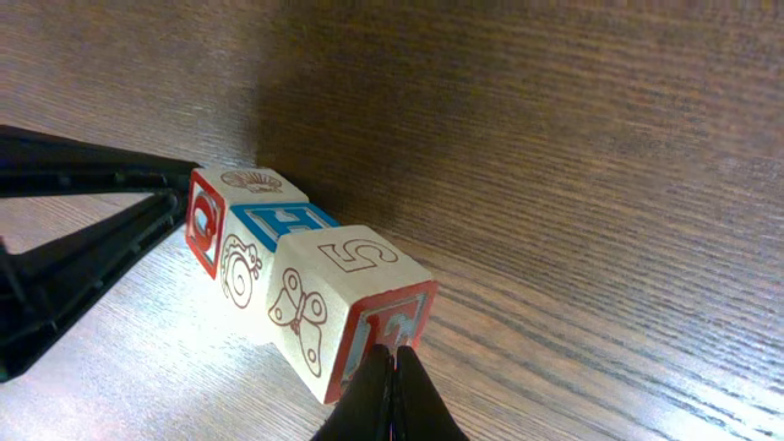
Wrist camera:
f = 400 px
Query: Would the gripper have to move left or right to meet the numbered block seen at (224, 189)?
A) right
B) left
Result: B
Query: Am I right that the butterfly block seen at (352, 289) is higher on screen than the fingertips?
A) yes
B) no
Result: A
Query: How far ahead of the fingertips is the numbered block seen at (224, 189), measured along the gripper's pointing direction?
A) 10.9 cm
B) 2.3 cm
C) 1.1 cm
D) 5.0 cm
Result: D
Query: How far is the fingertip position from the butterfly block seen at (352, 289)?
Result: 2.1 cm
